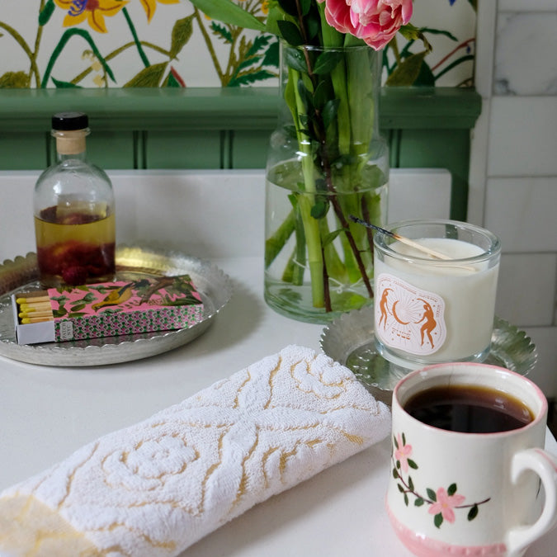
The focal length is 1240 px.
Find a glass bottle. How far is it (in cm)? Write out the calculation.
Location: (74, 211)
Endpoints: (69, 112), (76, 284)
Span in pixels = sqrt((76 - 69)^2 + (284 - 112)^2) = 172 px
True span: about 13.3 cm
Distance = focal length * true span / span in pixels = 1240 * 13.3 / 172 = 95.9 cm
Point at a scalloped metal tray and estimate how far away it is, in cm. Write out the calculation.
Location: (386, 374)
Endpoints: (322, 349), (536, 352)
Span in pixels = sqrt((536 - 322)^2 + (352 - 349)^2) = 214 px
True span: about 15.5 cm
Distance = focal length * true span / span in pixels = 1240 * 15.5 / 214 = 89.8 cm
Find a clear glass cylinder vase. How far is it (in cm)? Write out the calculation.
Location: (323, 181)
Endpoints: (313, 320), (333, 48)
Span in pixels = sqrt((333 - 313)^2 + (320 - 48)^2) = 273 px
True span: about 20.3 cm
Distance = focal length * true span / span in pixels = 1240 * 20.3 / 273 = 92.2 cm
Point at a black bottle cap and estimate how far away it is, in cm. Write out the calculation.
Location: (69, 121)
Endpoints: (52, 122), (88, 120)
Span in pixels = sqrt((88 - 52)^2 + (122 - 120)^2) = 36 px
True span: about 2.7 cm
Distance = focal length * true span / span in pixels = 1240 * 2.7 / 36 = 93.0 cm
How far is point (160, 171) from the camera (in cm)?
103.7
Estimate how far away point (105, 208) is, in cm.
96.7
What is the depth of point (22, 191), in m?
1.018
